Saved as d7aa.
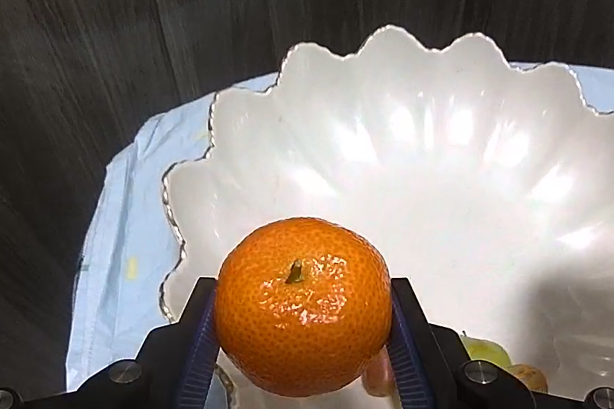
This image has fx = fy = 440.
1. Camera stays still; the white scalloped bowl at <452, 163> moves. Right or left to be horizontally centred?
left
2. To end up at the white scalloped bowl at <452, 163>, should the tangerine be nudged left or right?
right
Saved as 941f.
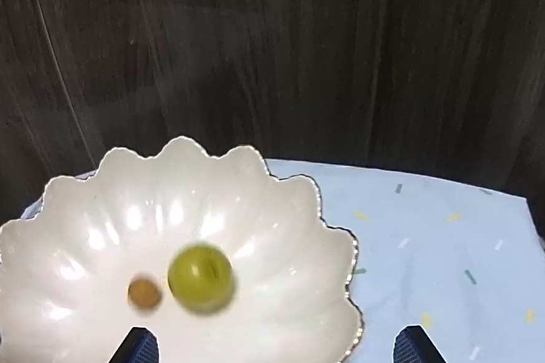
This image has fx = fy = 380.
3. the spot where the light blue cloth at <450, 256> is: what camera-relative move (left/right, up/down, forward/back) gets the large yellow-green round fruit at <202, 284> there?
20.5 cm to the right, 1.3 cm up, 6.0 cm forward
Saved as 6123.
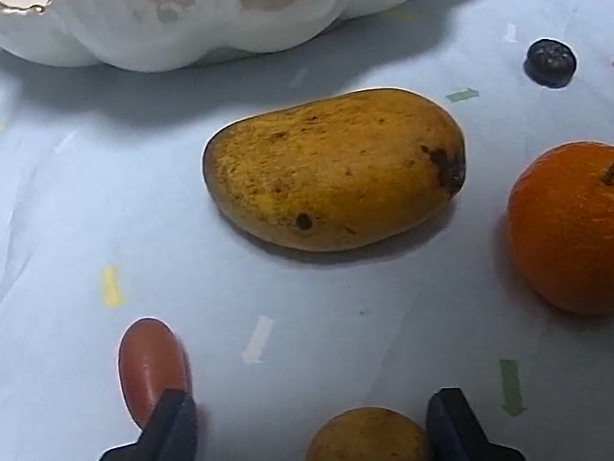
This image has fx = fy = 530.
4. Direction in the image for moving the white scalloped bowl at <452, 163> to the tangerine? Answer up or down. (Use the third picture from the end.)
down
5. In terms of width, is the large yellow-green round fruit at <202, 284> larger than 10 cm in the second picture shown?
no
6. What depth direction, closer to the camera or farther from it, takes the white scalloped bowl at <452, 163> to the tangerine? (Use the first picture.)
closer
